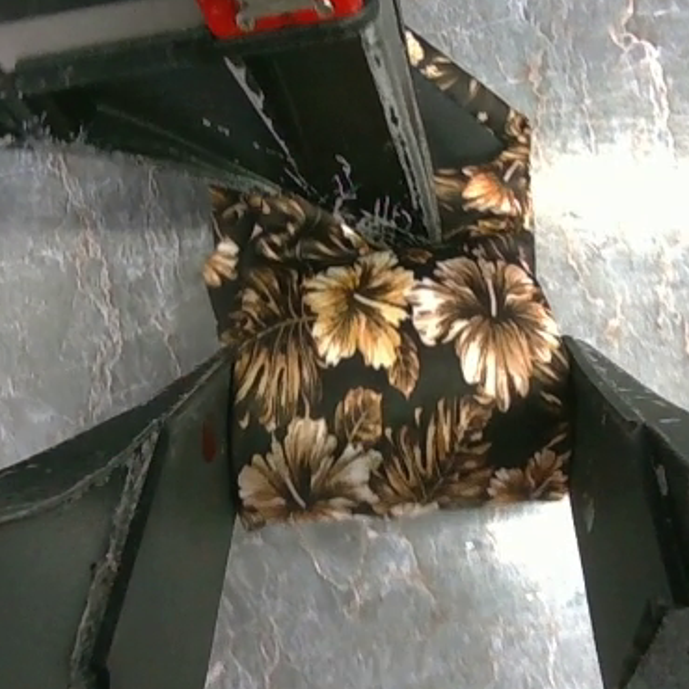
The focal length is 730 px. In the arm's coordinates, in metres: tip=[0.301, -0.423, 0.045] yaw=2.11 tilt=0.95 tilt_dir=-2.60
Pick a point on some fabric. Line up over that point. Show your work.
Fabric: at (399, 382)
Going straight down, the gripper lands at: (405, 360)
Error right in the image: about -0.001 m
Error up in the image: about -0.003 m
Image right, in the arm's axes = (cos(yaw), sin(yaw)) = (cos(2.11), sin(2.11)) = (-0.513, 0.858)
Image up, in the arm's axes = (-sin(yaw), cos(yaw)) = (-0.858, -0.513)
Move = error right * image right + error up * image up = -0.001 * (-0.513, 0.858) + (-0.003) * (-0.858, -0.513) = (0.003, 0.001) m
Goal = tip + move = (0.301, -0.423) + (0.003, 0.001) = (0.304, -0.422) m
Distance to move = sqrt(0.003^2 + 0.001^2) = 0.003 m
Lined up to begin with (within 0.02 m)? 0.003 < 0.02, so yes
